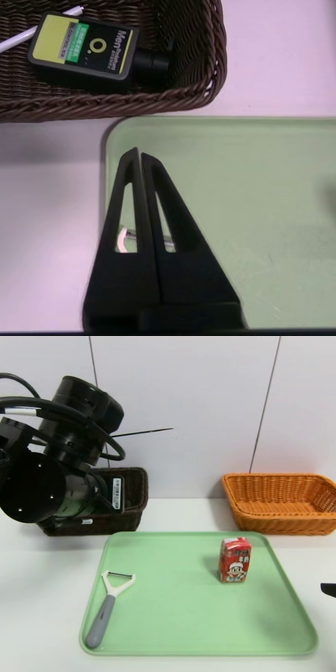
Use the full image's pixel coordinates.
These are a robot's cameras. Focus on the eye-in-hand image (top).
Operator: 0.1 metres: is the spot at (1,164) farther than that from the camera?
Robot: yes
Operator: If I'm looking through this camera, how far away is the brown basket @ (28,105)?
Robot: around 0.206 metres
Operator: How far is the brown basket @ (28,105) away from the spot at (277,149)?
Robot: around 0.249 metres
Operator: which is deeper the spot at (46,95) or the spot at (263,74)
Robot: the spot at (263,74)
Operator: The spot at (98,234) — depth?
Robot: around 0.289 metres
Operator: What's the distance to the spot at (28,190) from the camera position?
Robot: around 0.291 metres
Operator: Let me know whether the spot at (277,149) is farther from the camera than 0.55 metres.
Robot: no
Operator: Is distance camera to the spot at (210,181) smaller than 0.1 metres?
Robot: no
